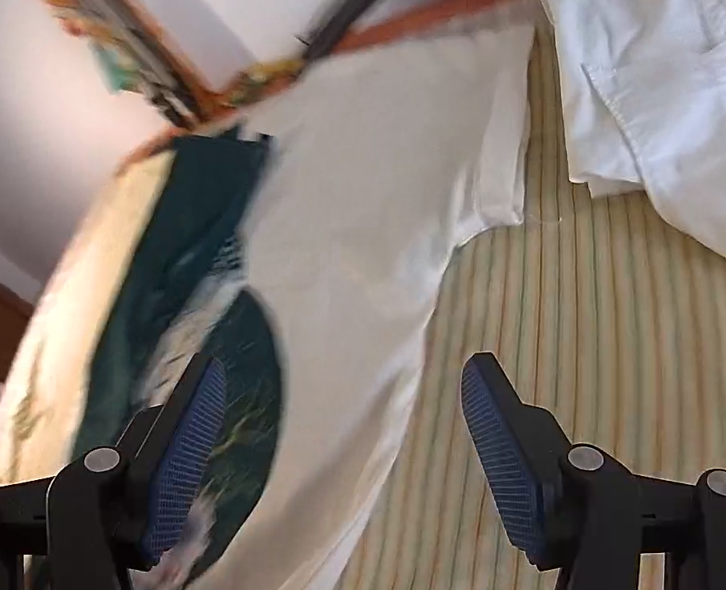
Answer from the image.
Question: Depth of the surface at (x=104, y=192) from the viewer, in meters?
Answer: Approximately 0.747 meters

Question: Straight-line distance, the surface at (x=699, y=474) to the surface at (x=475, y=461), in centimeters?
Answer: Approximately 9.6 centimeters

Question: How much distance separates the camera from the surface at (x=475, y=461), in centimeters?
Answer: Approximately 20.2 centimeters

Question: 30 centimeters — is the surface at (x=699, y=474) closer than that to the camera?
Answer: Yes

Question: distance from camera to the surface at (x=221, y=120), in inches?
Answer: Approximately 23.0 inches

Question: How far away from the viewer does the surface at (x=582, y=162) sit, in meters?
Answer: Approximately 0.214 meters

